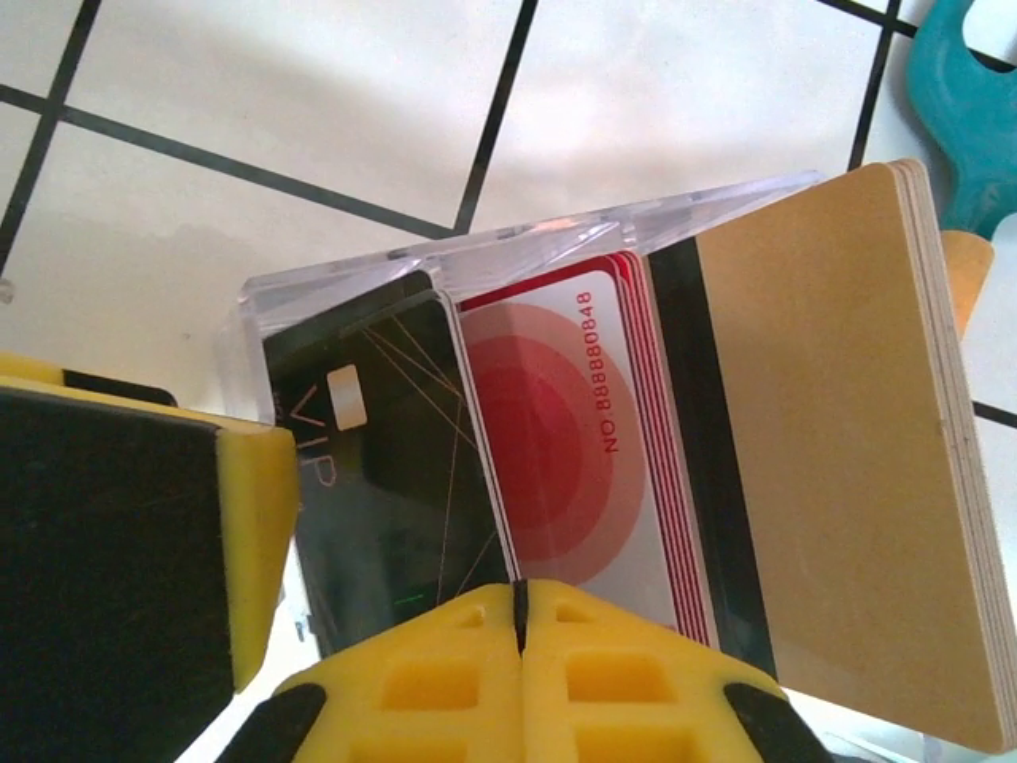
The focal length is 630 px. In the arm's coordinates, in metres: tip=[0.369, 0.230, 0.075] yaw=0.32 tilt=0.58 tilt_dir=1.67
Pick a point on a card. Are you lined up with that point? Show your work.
Card: pixel (398, 523)
Where the gripper would land: (483, 552)
Offset right in the picture ≈ -0.019 m
Offset up in the picture ≈ 0.013 m
Picture right, in the arm's axes = (cos(yaw), sin(yaw)) = (cos(0.32), sin(0.32)) = (0.949, 0.315)
Picture up, in the arm's axes = (-sin(yaw), cos(yaw)) = (-0.315, 0.949)
Move = offset right × picture right + offset up × picture up = -0.019 × (0.949, 0.315) + 0.013 × (-0.315, 0.949) = (-0.022, 0.006) m
Goal = tip + move = (0.369, 0.230) + (-0.022, 0.006) = (0.347, 0.236) m
Distance to move = √((-0.022)² + 0.006²) = 0.023 m
Lined up (within 0.02 m)? 0.023 ≥ 0.02, so no
